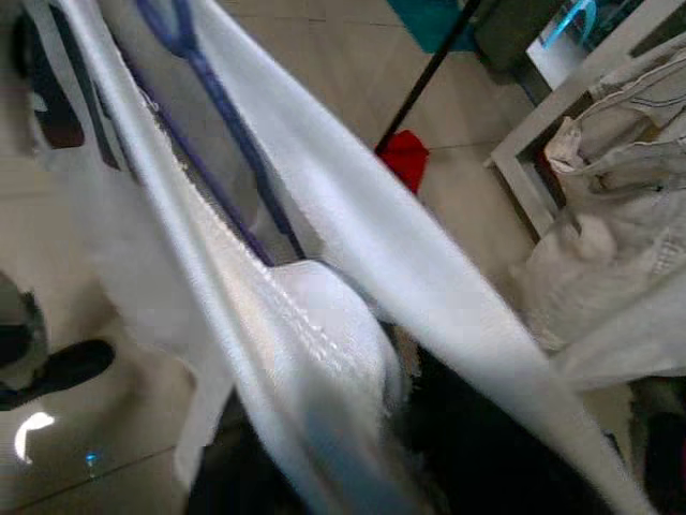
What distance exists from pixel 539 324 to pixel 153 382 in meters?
0.650

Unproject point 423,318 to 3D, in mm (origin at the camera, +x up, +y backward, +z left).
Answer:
(-10, -65, -13)

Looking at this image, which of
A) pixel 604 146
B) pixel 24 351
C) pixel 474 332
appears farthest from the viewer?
pixel 604 146

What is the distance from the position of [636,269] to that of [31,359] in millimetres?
726

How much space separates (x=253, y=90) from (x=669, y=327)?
2.184 ft

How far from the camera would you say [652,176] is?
1.727ft

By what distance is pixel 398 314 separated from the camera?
6.7cm

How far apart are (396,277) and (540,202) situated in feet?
3.781

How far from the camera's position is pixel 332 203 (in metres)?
0.074

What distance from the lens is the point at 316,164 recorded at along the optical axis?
0.075 m

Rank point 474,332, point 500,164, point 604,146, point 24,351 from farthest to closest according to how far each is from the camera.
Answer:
point 500,164, point 604,146, point 24,351, point 474,332

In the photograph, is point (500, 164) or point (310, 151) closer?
point (310, 151)

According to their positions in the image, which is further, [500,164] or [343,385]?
[500,164]

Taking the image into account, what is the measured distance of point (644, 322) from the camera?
0.579 meters

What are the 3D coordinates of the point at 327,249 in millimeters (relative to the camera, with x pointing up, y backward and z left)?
(1, -79, 2)

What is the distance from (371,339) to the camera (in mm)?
72

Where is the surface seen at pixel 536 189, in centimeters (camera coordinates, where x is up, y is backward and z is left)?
(17.1, -111.0, -51.6)

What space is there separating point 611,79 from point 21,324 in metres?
0.869

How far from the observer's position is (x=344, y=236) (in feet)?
0.238

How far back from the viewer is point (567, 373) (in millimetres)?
669

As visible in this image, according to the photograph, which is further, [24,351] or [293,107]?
[24,351]

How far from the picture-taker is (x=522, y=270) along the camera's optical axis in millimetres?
716
